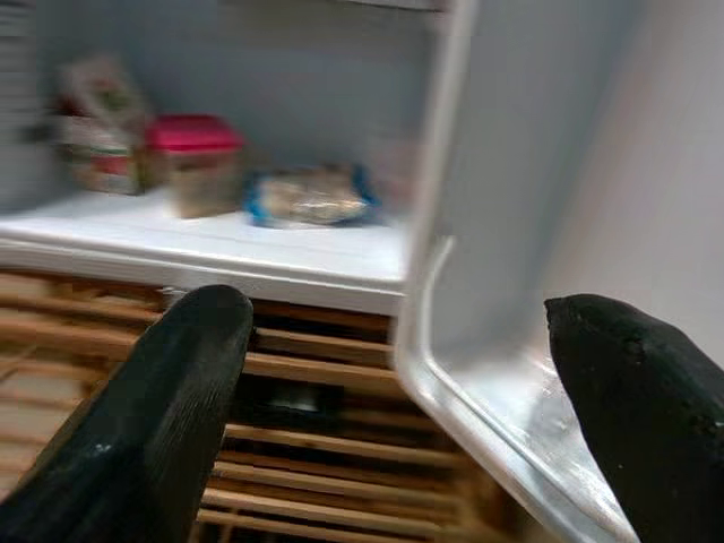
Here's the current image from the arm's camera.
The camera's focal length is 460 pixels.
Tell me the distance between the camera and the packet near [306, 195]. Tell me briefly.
The camera is 17.1 in from the packet near [306, 195].

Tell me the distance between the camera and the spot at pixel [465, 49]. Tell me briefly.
The camera is 6.5 in from the spot at pixel [465, 49].

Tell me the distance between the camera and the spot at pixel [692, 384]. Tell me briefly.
The camera is 2.5 in from the spot at pixel [692, 384].

